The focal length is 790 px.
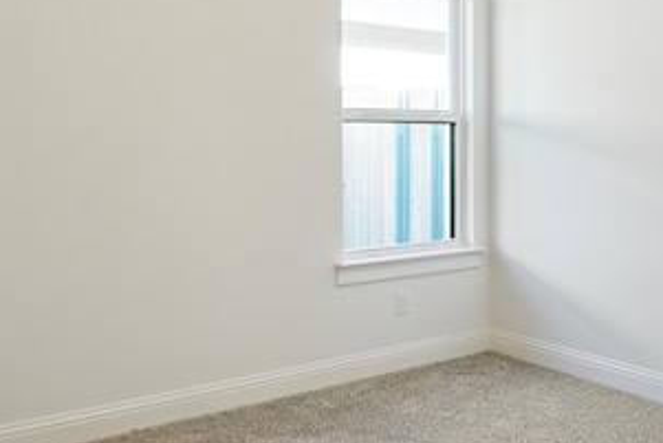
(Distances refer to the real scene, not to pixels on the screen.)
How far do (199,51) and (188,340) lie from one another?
3.85 ft

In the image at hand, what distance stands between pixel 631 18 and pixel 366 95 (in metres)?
1.27

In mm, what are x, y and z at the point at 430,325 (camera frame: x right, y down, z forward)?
(509, 522, 4038)

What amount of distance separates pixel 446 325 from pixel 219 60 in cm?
180

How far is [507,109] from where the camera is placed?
159 inches

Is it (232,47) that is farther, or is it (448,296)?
(448,296)

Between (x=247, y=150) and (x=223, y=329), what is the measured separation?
0.76 m

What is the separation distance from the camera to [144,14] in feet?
10.1

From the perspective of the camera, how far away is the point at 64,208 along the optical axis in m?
2.99

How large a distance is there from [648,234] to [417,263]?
1111mm

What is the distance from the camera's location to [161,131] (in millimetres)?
3162

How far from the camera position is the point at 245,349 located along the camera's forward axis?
11.4 feet

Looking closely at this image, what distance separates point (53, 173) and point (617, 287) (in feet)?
8.01

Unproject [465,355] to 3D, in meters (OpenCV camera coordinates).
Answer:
(0.71, 0.70, 4.17)

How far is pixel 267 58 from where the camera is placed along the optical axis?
3404mm

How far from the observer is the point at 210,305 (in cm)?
336

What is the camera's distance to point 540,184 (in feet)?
12.8

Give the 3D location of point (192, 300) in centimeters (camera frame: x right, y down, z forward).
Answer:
(-56, 32, 331)

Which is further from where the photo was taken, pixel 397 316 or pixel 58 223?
pixel 397 316

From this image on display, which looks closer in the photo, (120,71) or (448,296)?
(120,71)

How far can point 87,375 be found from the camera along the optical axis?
10.2 ft
